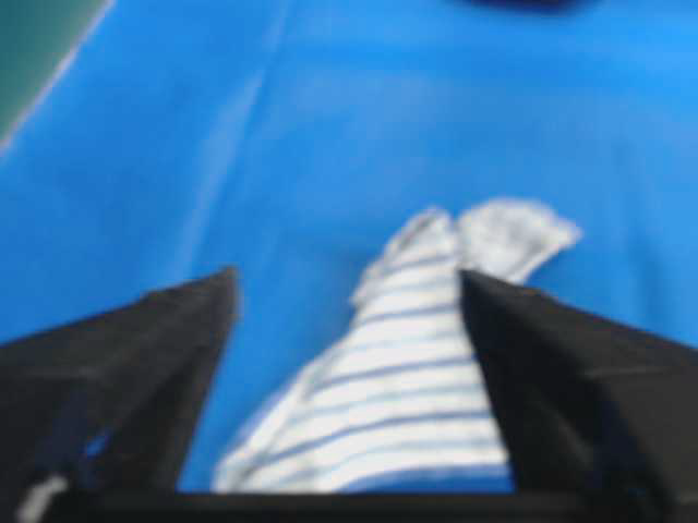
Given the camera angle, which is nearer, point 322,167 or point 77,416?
point 77,416

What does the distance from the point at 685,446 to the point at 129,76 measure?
544 millimetres

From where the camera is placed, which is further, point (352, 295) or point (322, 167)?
point (322, 167)

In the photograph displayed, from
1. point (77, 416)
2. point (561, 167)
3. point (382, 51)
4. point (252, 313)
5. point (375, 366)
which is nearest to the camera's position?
point (77, 416)

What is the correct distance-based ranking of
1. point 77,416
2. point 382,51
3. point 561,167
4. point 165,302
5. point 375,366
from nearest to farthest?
point 77,416 < point 165,302 < point 375,366 < point 561,167 < point 382,51

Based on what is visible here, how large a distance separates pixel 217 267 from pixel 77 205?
11.4 centimetres

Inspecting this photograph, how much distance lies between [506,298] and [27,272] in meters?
0.363

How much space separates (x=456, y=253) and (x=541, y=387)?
268 mm

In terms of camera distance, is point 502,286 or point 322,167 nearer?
point 502,286

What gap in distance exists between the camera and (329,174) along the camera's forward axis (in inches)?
18.71

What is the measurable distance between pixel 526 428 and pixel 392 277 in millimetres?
247

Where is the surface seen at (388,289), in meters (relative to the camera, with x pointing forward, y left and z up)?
(0.369, -0.028, -0.017)

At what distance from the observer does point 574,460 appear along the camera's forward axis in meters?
0.125

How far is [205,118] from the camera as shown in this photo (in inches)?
20.54

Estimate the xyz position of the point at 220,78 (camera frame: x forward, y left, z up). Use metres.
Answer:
(0.554, 0.093, 0.142)

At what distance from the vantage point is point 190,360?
139mm

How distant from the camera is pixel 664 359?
9.9 cm

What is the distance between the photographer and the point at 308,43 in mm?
583

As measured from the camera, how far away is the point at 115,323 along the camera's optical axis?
0.116m

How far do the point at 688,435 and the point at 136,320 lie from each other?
8.5cm

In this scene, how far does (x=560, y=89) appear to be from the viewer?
528 mm

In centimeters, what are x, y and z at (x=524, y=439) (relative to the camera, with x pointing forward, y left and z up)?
(12.9, -3.5, -3.4)

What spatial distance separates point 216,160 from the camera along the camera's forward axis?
0.489 m
